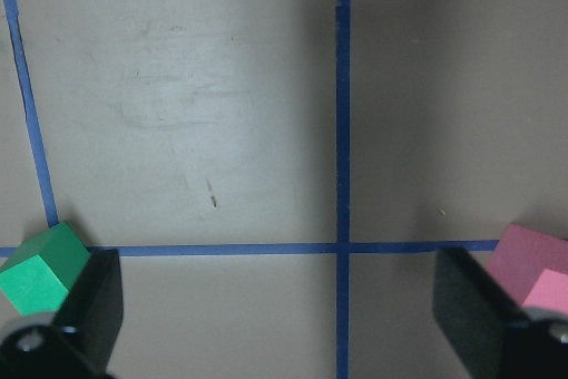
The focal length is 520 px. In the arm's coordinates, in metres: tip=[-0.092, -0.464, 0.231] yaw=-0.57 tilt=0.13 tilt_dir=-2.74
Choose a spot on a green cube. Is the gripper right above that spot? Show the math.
Green cube: at (36, 278)
Spot straight below the gripper: (284, 85)
Error right in the picture ≈ -0.186 m
Error up in the picture ≈ -0.137 m
Picture right, in the arm's axes = (cos(yaw), sin(yaw)) = (cos(-0.57), sin(-0.57)) = (0.842, -0.540)
Picture up, in the arm's axes = (-sin(yaw), cos(yaw)) = (0.540, 0.842)
Move = error right × picture right + error up × picture up = -0.186 × (0.842, -0.540) + (-0.137) × (0.540, 0.842) = (-0.231, -0.015) m
Goal = tip + move = (-0.092, -0.464) + (-0.231, -0.015) = (-0.323, -0.479) m
Length of the move = √((-0.231)² + (-0.015)²) = 0.231 m
Lined up (within 0.02 m)? 0.231 ≥ 0.02, so no
